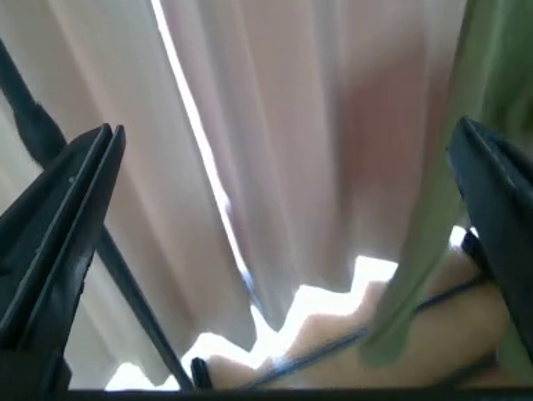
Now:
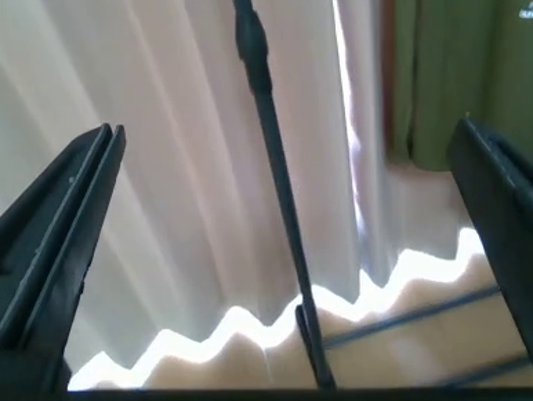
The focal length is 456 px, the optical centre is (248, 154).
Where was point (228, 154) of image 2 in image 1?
hidden
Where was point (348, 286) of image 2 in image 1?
[243, 334]
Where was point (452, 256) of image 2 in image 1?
[347, 289]
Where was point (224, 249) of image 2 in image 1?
[101, 314]
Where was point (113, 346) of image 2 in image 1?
out of view
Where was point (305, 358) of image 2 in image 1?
out of view
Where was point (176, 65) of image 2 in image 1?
out of view
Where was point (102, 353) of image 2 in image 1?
out of view
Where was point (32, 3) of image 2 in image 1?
out of view
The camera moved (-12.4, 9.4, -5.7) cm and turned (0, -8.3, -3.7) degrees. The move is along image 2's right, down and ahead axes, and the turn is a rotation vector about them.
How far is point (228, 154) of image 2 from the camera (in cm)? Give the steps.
In image 1: hidden, so can't triangulate
Estimated depth ≈ 76.4 cm
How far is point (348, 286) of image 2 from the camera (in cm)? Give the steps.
In image 1: (243, 334)
Lens distortion: small
Without the rotation = (243, 334) rotated by (0, 8.3, 3.7) degrees = (298, 337)
Parallax in y = 337 − 286 = 51 px
Pixels from centre = 337 − 154 = 183 px
Depth = (focal length × move down − pixels from centre × move ahead) / parallax = (456 × 9.4 − 183 × (-5.7)) / 51 = (4286.4 − (-1043.1)) / 51 = 5329.5 / 51 = 104.5 cm
